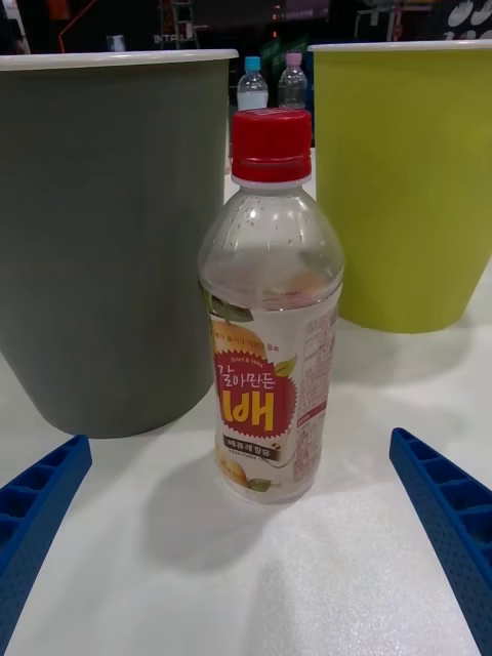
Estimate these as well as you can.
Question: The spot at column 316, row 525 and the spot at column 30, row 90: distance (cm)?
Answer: 25.2 centimeters.

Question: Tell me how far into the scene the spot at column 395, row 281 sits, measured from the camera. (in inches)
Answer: 13.9 inches.

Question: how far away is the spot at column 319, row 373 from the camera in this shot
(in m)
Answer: 0.198 meters.

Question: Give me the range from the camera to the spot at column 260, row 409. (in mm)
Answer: 198 millimeters.

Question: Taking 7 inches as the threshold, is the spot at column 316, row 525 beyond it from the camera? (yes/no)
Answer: Yes.

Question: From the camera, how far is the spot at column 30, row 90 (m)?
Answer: 0.149 meters.

